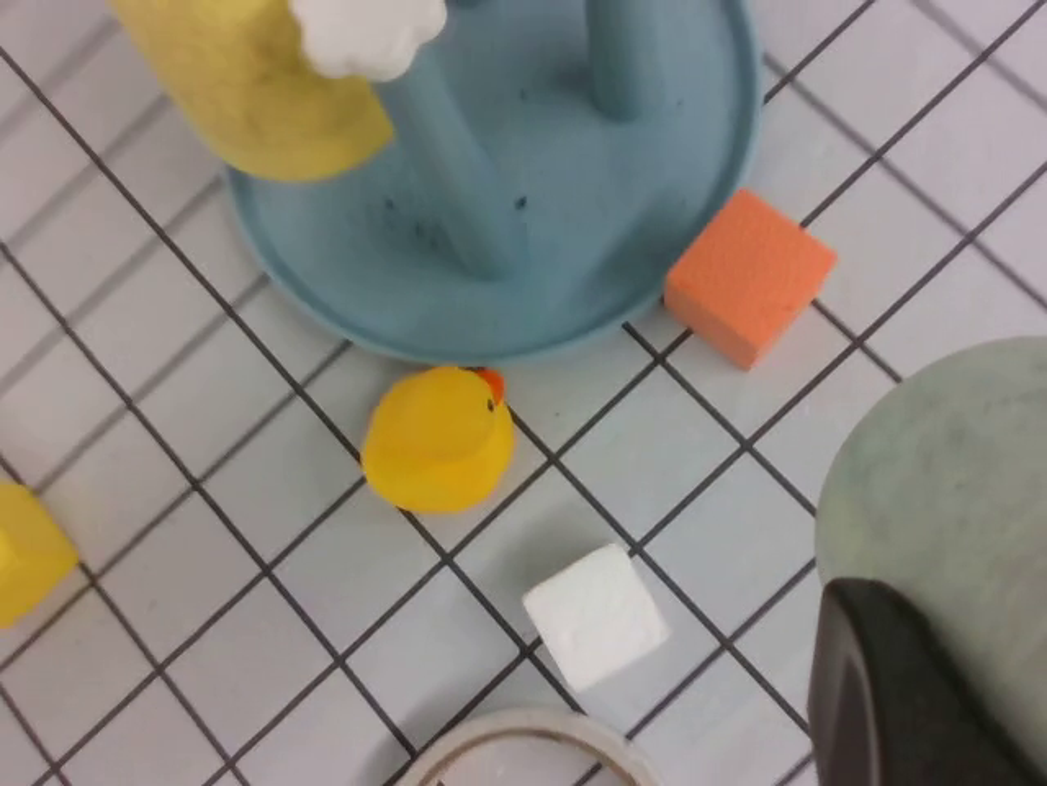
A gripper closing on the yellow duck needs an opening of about 4.8 cm.
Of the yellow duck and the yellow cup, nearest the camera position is the yellow cup.
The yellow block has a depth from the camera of 32.0 cm.
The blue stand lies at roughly 32.1 cm from the camera.
